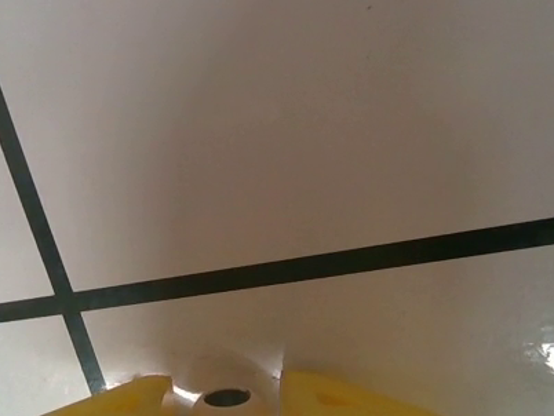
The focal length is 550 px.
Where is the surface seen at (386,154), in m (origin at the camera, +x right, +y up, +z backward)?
(0.016, 0.008, -0.081)

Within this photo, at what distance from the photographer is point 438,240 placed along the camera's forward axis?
8.4 cm

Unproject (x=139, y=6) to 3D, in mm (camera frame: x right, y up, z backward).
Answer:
(-20, 30, -79)

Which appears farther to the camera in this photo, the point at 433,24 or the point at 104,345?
the point at 104,345

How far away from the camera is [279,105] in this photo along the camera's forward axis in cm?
8.0

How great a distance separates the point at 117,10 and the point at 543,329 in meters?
0.080

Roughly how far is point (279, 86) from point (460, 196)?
30 millimetres

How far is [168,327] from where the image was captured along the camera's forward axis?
95 mm

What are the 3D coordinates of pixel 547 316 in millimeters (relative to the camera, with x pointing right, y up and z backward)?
(40, -16, -85)

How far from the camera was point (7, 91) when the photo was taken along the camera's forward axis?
0.085m

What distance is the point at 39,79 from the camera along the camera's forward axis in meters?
0.084

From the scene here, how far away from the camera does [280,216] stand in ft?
0.281

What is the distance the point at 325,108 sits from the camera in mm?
80

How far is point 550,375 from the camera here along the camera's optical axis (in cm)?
8.8

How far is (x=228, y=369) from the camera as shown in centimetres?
9.6

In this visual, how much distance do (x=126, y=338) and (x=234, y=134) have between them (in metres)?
0.043

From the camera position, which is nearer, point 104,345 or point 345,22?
point 345,22

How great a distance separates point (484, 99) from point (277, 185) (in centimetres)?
3.1

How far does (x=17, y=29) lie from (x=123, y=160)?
2.7cm
